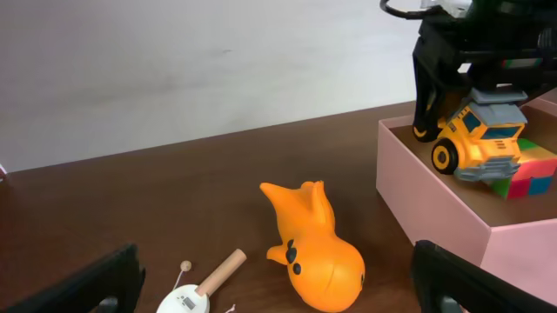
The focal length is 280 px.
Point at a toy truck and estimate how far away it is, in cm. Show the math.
Position in the image: (476, 151)
Opposite edges: (476, 180), (482, 92)
Size in pixels = sqrt((482 - 476)^2 + (180 - 92)^2) = 88 px
Physical size ≈ 7.4 cm
Distance from the camera = focal length * physical size / size in pixels = 280 * 7.4 / 88 = 23.5 cm
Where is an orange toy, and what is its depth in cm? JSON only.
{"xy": [322, 259], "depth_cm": 22.3}
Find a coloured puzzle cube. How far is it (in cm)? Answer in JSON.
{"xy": [528, 183], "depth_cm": 31.5}
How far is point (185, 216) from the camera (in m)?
0.39
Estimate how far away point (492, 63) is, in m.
0.21
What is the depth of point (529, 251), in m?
0.18
